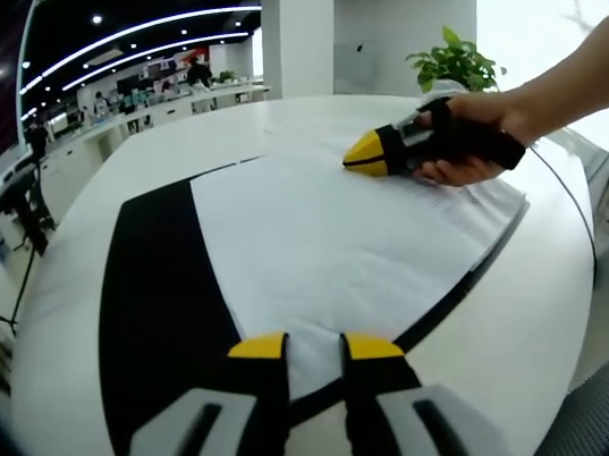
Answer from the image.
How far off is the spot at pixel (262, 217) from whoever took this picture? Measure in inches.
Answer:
8.6 in
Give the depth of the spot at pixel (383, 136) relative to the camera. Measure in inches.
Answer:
9.0 in
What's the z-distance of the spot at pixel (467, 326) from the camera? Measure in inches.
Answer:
4.6 in
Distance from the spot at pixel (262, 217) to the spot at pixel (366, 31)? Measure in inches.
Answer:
140.7 in
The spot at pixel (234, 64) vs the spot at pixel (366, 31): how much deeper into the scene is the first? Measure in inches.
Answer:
113.6 in
